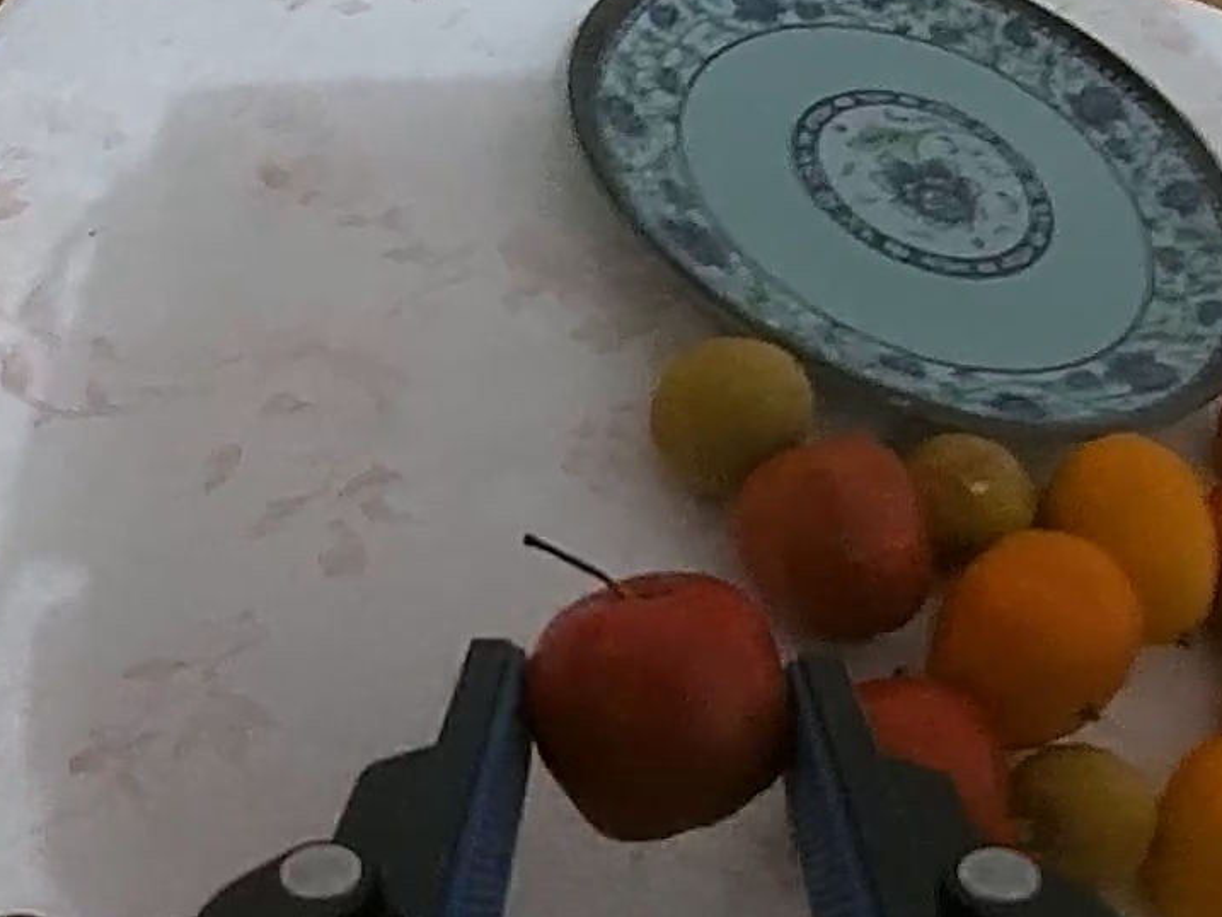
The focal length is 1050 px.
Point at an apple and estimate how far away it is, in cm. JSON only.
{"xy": [660, 704], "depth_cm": 10.7}
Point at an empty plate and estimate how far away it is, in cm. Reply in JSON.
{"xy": [1185, 215], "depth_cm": 24.6}
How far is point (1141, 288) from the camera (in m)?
0.232
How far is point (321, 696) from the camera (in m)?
0.150
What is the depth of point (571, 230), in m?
0.218
